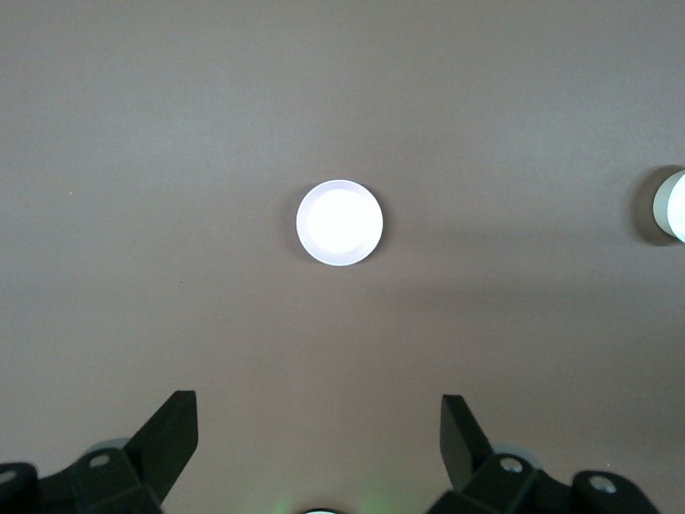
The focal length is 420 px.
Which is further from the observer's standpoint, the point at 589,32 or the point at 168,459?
the point at 589,32

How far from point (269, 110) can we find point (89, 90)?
25.7 centimetres

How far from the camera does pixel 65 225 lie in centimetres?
61.6

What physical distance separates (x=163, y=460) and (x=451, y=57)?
599 millimetres

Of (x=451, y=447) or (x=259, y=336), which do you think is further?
(x=259, y=336)

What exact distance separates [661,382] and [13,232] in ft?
3.359

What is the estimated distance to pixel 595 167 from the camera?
1.953ft

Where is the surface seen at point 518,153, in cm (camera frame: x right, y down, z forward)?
(24.8, -15.5, 59.3)

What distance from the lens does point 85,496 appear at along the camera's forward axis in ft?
0.310

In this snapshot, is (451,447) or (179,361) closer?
(451,447)

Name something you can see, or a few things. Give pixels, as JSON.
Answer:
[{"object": "white bowl", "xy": [674, 207]}]

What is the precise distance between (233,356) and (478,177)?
1.505 feet

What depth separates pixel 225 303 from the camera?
24.96 inches

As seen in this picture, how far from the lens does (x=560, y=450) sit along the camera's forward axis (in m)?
0.665

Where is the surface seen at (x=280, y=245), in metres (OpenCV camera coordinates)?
(-0.097, -0.024, 0.619)

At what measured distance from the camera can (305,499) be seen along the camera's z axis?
0.688 m

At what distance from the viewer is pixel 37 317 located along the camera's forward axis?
0.640 m

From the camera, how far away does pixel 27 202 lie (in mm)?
610
